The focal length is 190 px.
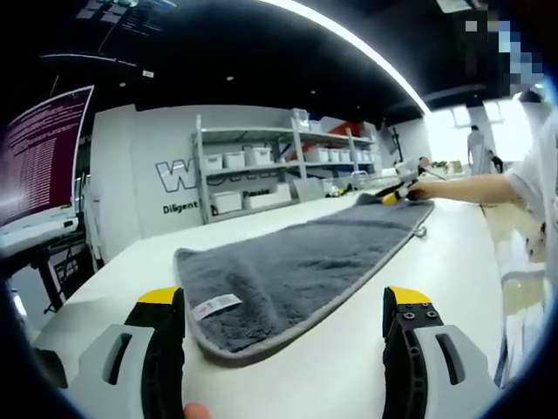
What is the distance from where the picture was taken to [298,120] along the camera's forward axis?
9.587 feet

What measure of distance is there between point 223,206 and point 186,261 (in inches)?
85.65

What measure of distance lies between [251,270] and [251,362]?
0.171m

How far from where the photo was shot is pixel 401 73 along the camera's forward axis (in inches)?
86.33

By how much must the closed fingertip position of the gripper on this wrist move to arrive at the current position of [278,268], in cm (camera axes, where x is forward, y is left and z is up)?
(13.1, 0.3, -3.4)

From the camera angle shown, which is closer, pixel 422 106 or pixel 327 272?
pixel 327 272

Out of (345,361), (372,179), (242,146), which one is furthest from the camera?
(242,146)

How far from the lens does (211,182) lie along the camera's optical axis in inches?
105.70

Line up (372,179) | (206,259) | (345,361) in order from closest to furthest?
(345,361), (206,259), (372,179)

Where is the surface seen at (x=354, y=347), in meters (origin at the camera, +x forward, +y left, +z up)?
(0.093, -0.050, -0.095)

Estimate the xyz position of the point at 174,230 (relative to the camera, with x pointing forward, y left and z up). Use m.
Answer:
(2.365, 1.571, -0.315)

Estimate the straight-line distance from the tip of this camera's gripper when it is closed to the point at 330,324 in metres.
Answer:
0.061

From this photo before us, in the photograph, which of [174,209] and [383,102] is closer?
[174,209]

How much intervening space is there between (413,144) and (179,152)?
20.685 feet

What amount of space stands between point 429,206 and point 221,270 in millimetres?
567

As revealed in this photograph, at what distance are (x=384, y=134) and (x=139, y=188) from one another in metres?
3.490

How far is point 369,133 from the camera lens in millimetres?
4664

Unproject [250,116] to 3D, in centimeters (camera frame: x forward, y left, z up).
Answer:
(307.0, 58.2, 170.7)

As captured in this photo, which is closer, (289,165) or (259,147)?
(289,165)

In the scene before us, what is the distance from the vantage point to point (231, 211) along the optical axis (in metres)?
2.406

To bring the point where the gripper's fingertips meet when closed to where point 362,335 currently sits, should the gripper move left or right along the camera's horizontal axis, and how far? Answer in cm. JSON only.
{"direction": "right", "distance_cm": 6.1}

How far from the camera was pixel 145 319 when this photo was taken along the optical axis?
0.058 meters

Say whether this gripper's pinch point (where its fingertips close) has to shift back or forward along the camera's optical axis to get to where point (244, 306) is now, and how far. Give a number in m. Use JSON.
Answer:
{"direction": "forward", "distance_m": 0.038}

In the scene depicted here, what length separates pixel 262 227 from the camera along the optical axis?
0.626 metres

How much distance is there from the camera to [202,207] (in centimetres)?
255.2

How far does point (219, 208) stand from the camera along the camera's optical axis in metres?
2.376

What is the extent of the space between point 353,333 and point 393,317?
61 mm
